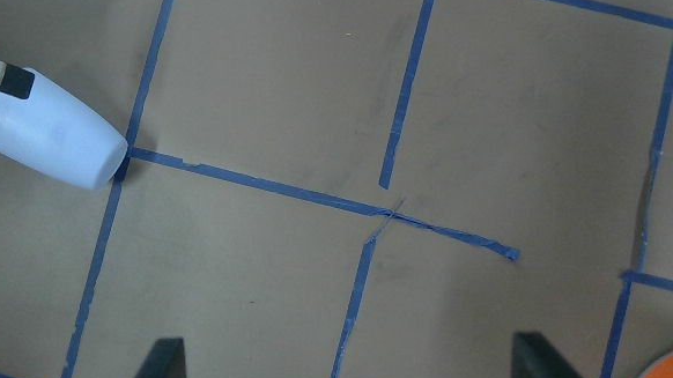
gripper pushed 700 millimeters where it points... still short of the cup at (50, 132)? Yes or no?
no
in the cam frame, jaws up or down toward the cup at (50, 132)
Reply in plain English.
It has to go up to point at the cup at (50, 132).
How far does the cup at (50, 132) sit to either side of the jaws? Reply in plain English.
From here, 228 millimeters to the left.
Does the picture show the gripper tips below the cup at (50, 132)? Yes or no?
Yes.
